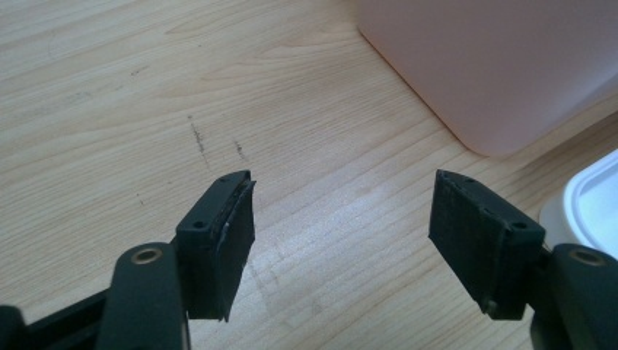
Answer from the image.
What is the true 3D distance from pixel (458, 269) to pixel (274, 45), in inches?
7.8
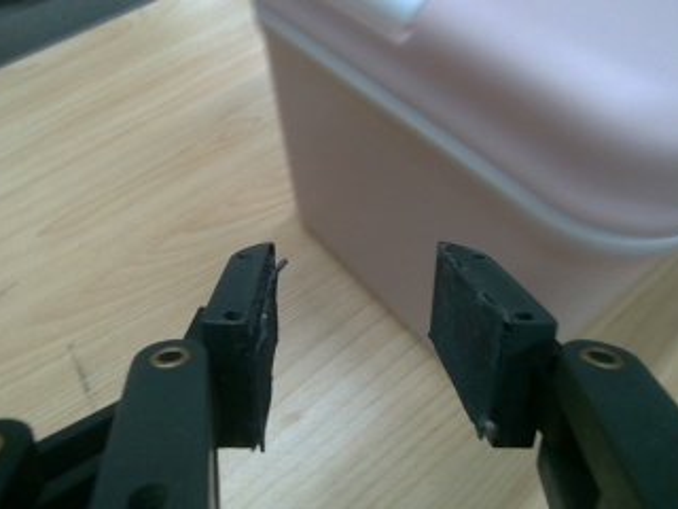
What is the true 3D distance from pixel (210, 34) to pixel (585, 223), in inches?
13.3
